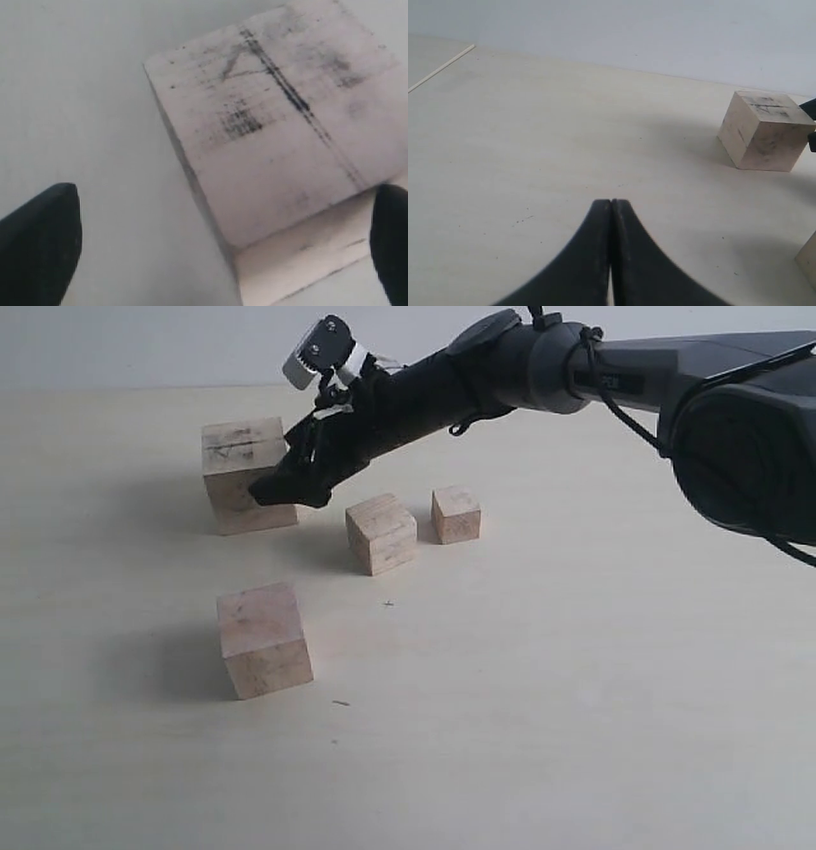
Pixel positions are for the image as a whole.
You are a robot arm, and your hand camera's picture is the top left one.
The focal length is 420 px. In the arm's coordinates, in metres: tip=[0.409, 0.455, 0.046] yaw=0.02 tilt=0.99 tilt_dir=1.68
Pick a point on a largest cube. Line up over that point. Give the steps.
Largest cube: at (295, 130)
Going straight down, the gripper lands at: (231, 215)
Offset right in the picture ~ 0.020 m
Offset up in the picture ~ 0.022 m
Picture right, in the arm's axes = (cos(yaw), sin(yaw)) = (cos(0.02), sin(0.02)) = (1.000, 0.020)
Picture up, in the arm's axes = (-sin(yaw), cos(yaw)) = (-0.020, 1.000)
Move = offset right * picture right + offset up * picture up = 0.020 * (1.000, 0.020) + 0.022 * (-0.020, 1.000) = (0.020, 0.022) m
New position = tip + move = (0.409, 0.455) + (0.020, 0.022) = (0.429, 0.477) m
Length of the move = sqrt(0.020**2 + 0.022**2) = 0.030 m
Lined up already (within 0.02 m)? 0.030 >= 0.02, so no
